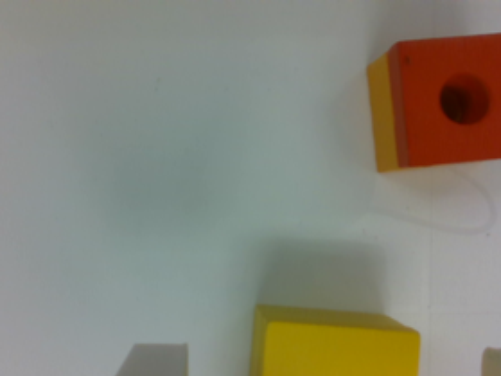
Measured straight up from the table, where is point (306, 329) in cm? It's 2.8 centimetres up.
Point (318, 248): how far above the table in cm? Its height is 0.0 centimetres.
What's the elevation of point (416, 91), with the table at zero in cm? Its height is 2.8 centimetres.
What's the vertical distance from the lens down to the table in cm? The camera is at 20.0 centimetres.
